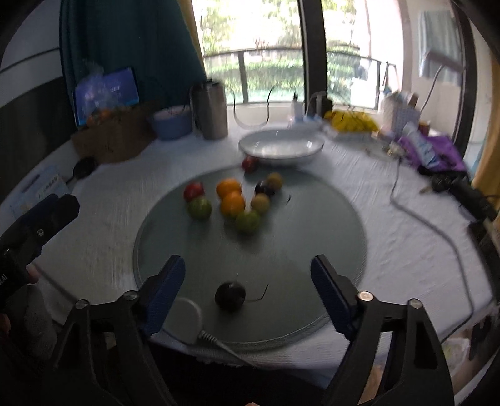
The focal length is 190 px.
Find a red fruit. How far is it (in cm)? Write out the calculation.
Location: (194, 190)
Opposite edges: (183, 195), (203, 186)
Size in pixels = √((203 - 183)² + (195 - 186)²) = 22 px
True size ≈ 3.3 cm
Distance = focal length · true size / size in pixels = 190 · 3.3 / 22 = 28.5 cm
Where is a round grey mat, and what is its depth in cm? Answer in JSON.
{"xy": [312, 250], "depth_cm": 20.4}
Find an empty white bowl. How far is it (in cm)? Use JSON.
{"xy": [281, 147], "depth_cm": 40.8}
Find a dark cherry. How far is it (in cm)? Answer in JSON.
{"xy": [230, 295], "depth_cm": 14.9}
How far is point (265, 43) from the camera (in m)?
1.414
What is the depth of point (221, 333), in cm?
14.3
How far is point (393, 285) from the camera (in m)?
0.150
